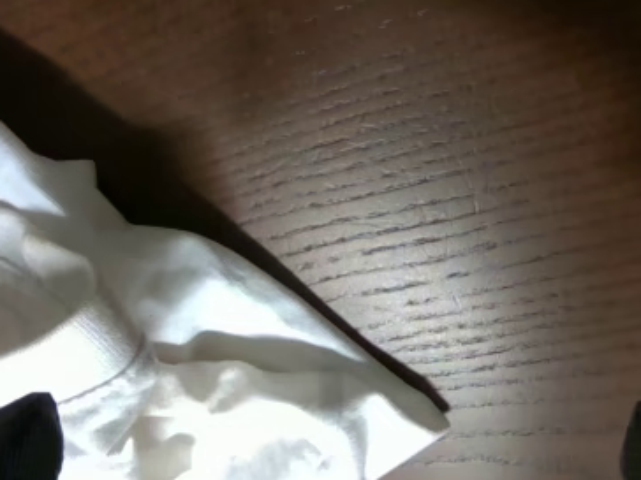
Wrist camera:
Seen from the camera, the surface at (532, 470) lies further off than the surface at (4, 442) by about 3.5 in.
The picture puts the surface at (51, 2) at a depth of 5.3 in.
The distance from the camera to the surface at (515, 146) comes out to 5.1 in.
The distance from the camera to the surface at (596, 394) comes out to 6.0 in.
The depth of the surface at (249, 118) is 5.5 in.
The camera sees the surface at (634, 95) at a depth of 4.7 in.
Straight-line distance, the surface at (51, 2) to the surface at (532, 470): 7.2 in.
